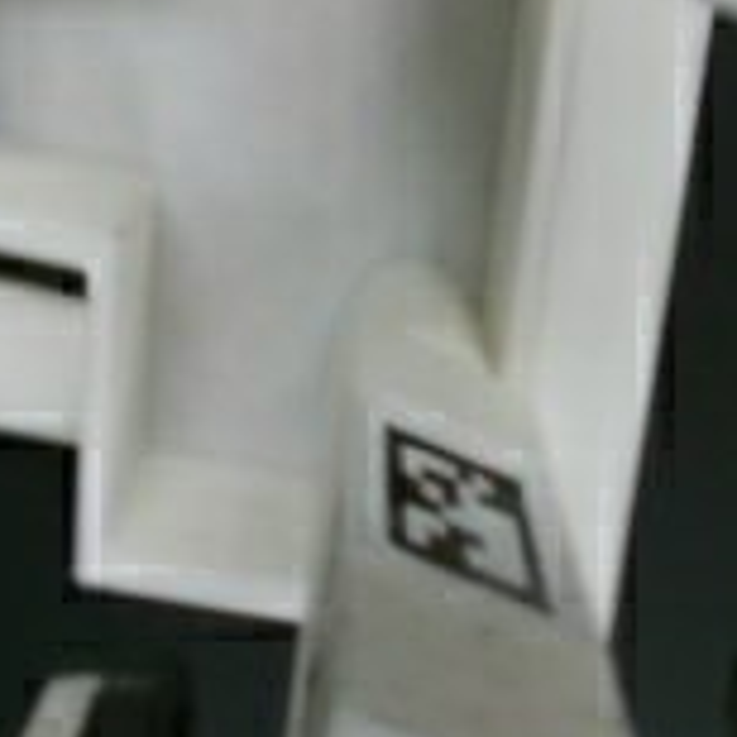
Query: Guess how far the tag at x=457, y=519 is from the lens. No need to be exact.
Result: 91mm, roughly.
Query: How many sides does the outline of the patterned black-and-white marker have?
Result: The marker's outline has four sides.
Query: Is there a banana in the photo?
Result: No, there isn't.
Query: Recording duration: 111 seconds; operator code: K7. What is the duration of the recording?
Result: The recording lasts 111 seconds.
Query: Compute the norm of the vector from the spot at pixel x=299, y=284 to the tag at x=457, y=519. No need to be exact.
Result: I'd say 66mm.
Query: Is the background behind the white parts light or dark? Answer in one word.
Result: Dark
